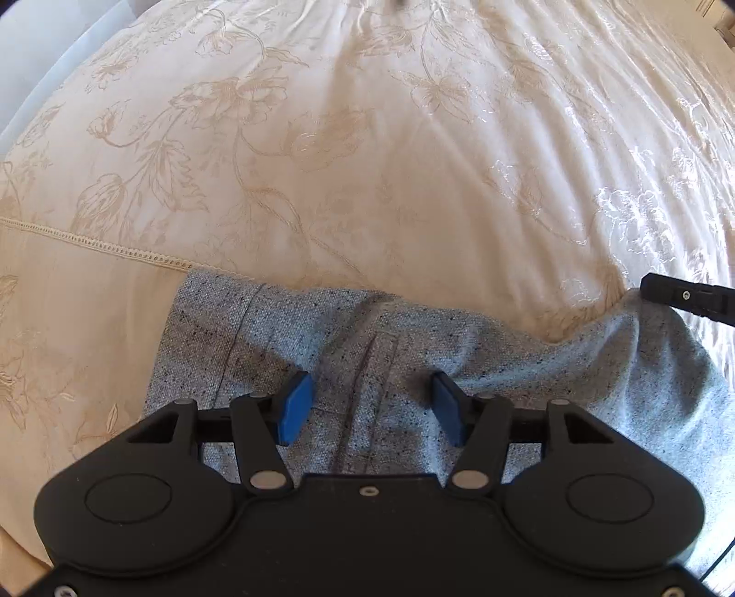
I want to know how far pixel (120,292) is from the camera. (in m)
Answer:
roughly 0.162 metres
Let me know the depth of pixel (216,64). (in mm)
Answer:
roughly 205 millimetres
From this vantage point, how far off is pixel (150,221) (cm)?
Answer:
roughly 17.3 centimetres
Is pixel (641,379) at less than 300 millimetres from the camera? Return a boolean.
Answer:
true
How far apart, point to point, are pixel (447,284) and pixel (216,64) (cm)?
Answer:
roughly 25.0 centimetres
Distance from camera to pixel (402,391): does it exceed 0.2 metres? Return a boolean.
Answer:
false
